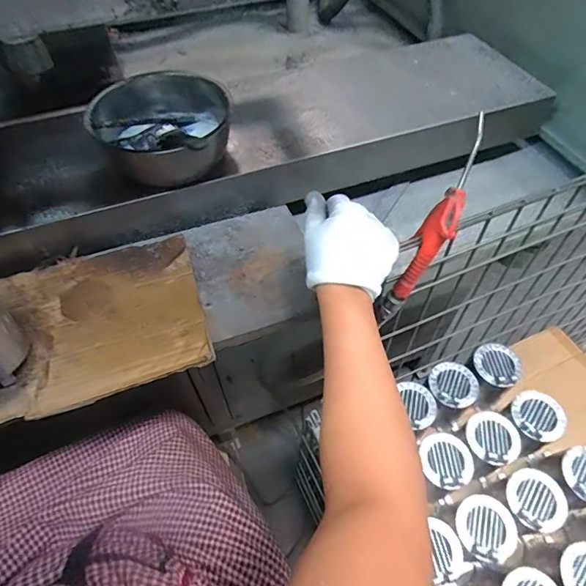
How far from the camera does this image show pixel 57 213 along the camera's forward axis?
563 millimetres

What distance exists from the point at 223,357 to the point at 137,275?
319mm

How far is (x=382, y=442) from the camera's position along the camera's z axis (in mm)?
321

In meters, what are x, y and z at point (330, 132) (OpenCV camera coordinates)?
(0.059, -0.251, 0.665)

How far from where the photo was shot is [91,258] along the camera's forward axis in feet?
1.897

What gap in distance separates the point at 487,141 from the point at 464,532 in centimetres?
63.8

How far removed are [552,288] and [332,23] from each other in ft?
2.869

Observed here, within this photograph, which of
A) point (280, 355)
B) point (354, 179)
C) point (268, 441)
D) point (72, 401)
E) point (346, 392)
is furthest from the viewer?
point (268, 441)

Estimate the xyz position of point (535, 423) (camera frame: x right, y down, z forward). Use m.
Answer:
(0.408, 0.220, 0.718)

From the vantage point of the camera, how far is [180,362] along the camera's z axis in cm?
47.7

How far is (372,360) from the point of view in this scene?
36.8cm

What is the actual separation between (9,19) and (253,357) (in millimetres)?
667

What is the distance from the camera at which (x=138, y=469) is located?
21.80 inches

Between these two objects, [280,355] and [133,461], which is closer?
[133,461]

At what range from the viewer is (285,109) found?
0.686 meters

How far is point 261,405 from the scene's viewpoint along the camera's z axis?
3.492 feet

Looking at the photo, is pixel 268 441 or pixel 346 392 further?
pixel 268 441

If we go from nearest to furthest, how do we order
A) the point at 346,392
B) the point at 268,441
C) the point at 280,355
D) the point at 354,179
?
the point at 346,392, the point at 354,179, the point at 280,355, the point at 268,441

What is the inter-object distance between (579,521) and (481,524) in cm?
21.2

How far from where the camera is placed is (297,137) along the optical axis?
0.651 m

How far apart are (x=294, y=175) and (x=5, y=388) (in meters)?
0.456

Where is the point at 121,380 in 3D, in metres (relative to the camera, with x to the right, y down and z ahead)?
(-0.188, 0.096, 0.467)
